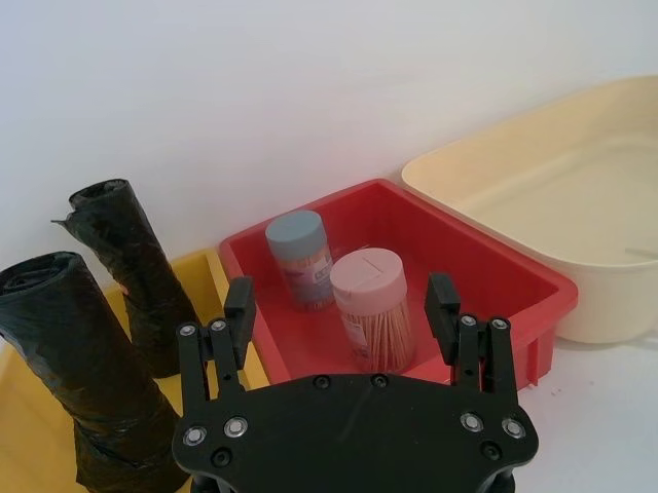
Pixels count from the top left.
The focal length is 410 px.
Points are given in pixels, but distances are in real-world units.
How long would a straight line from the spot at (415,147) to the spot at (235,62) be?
~21.4 cm.
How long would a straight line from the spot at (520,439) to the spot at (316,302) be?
~28.0 cm.
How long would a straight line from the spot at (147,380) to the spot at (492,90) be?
~46.4 cm.
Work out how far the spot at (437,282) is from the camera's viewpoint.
~16.5 cm.
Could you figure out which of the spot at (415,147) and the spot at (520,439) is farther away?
The spot at (415,147).
